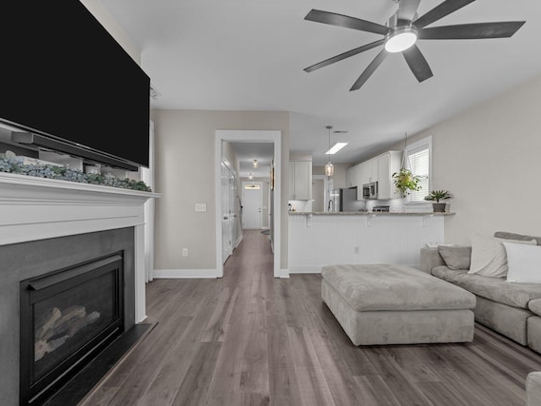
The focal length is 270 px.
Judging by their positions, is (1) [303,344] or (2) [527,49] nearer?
(1) [303,344]

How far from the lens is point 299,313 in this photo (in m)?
2.76

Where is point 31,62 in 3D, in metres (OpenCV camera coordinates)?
(-1.12, -0.66, 1.27)

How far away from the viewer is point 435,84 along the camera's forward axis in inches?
129

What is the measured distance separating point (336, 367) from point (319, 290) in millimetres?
1731

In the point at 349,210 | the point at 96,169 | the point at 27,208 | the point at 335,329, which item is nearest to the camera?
the point at 27,208

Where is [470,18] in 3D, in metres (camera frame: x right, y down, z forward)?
(1.54, -1.42, 2.11)

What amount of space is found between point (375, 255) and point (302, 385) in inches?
132

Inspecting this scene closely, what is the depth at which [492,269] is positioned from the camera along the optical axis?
8.94 ft

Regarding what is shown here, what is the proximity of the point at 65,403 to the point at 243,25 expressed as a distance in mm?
2755

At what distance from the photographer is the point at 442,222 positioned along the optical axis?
4650 millimetres

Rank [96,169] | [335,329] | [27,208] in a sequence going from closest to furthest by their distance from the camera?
[27,208] < [96,169] < [335,329]

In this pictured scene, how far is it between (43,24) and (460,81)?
3854 millimetres

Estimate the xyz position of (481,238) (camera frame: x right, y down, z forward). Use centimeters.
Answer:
(230, 38, 298)

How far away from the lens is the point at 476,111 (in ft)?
12.8

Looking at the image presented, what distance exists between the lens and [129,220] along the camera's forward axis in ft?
7.52

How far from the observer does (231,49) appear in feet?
8.35

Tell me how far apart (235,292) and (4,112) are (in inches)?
110

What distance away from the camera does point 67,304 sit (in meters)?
1.66

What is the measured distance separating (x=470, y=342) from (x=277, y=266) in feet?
8.20

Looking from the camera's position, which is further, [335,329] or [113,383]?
[335,329]

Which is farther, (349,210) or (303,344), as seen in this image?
(349,210)

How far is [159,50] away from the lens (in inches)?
102
